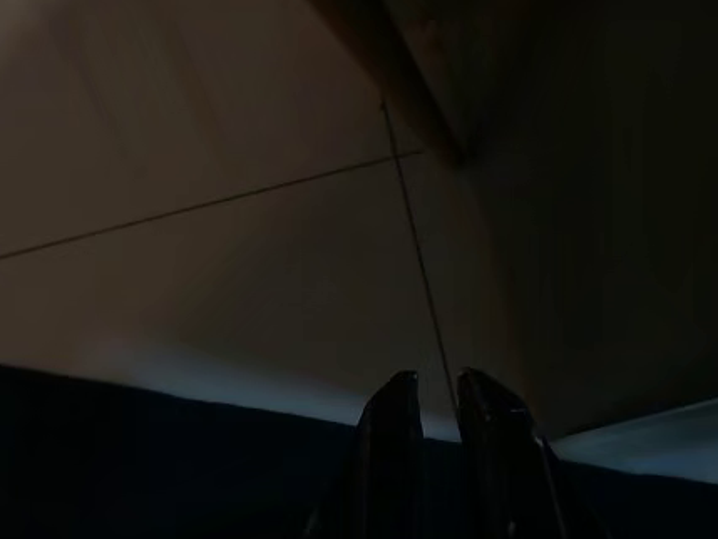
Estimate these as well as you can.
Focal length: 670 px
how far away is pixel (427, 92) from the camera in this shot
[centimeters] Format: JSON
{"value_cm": 56.6}
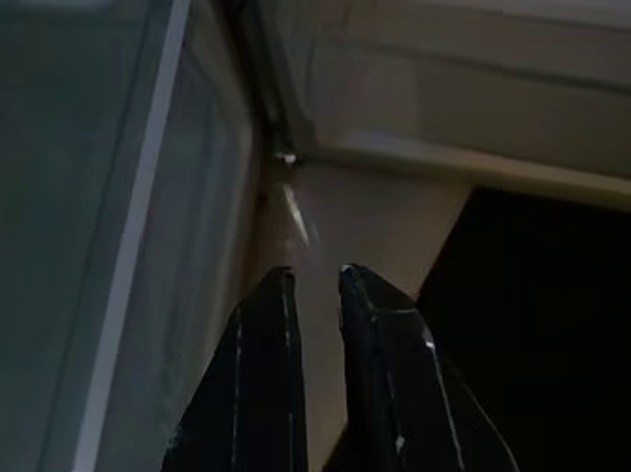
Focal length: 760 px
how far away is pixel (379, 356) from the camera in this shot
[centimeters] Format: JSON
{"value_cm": 8.3}
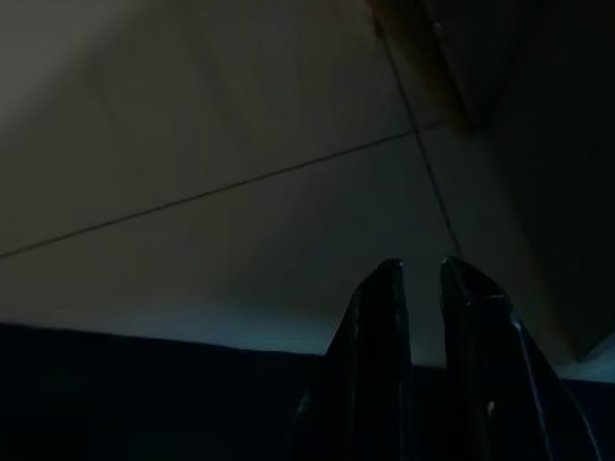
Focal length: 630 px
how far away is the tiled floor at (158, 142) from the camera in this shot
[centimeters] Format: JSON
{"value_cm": 87.8}
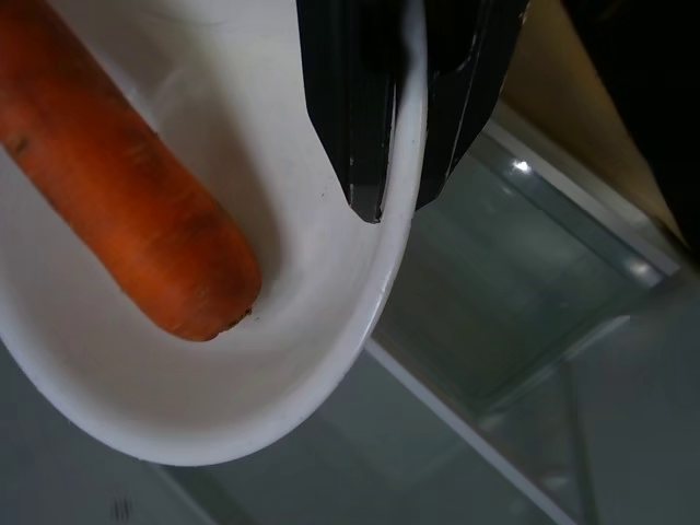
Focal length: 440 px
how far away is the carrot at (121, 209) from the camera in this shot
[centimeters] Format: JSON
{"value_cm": 12.5}
